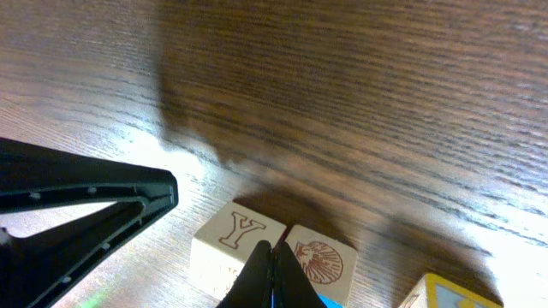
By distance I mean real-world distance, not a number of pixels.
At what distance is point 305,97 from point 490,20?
0.188 ft

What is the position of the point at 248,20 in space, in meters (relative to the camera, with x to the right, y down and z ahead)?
(-0.008, -0.049, 0.102)

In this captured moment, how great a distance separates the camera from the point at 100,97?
0.15m

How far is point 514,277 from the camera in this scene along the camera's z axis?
0.10 metres

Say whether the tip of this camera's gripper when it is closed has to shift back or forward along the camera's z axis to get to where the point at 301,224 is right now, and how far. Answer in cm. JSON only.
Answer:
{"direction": "forward", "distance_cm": 3.0}

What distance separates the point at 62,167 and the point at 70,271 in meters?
0.04

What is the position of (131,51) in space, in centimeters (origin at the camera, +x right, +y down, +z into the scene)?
(-6.6, -4.8, 12.9)

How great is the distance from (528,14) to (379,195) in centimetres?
6.7

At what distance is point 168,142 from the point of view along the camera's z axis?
140mm

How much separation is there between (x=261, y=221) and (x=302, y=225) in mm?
19

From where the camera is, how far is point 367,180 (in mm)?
105

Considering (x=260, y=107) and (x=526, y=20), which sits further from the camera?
(x=260, y=107)

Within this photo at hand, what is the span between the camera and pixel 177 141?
0.14 meters

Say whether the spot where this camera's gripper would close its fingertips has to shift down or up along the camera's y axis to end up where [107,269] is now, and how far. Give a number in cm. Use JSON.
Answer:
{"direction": "down", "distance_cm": 5.6}

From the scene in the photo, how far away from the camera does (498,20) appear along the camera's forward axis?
0.07m

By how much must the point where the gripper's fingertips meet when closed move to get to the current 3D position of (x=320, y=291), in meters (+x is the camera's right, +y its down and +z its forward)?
(0.019, 0.017, 0.009)

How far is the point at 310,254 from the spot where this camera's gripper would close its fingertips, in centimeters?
2.5

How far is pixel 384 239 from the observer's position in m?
0.11

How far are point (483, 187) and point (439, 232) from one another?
0.073 feet

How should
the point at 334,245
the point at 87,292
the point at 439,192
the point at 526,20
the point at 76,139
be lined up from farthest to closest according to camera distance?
the point at 87,292 > the point at 76,139 > the point at 334,245 > the point at 439,192 > the point at 526,20

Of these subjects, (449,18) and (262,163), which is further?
(262,163)

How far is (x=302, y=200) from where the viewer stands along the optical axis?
0.393 ft

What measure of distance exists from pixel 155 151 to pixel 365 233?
0.11 m

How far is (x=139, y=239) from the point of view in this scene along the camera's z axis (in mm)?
182

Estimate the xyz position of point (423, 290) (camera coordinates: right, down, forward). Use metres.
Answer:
(0.056, 0.050, 0.101)

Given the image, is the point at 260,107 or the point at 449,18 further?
the point at 260,107

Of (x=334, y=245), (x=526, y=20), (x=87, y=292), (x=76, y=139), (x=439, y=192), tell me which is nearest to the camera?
(x=526, y=20)
